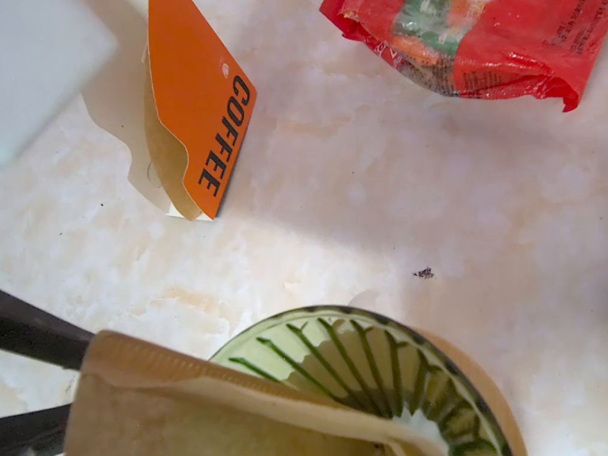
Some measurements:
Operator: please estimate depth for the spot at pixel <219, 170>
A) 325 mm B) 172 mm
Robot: A
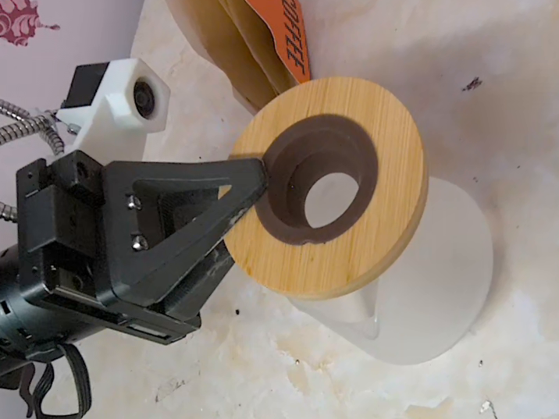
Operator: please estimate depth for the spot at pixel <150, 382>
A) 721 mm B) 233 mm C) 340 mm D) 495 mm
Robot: D
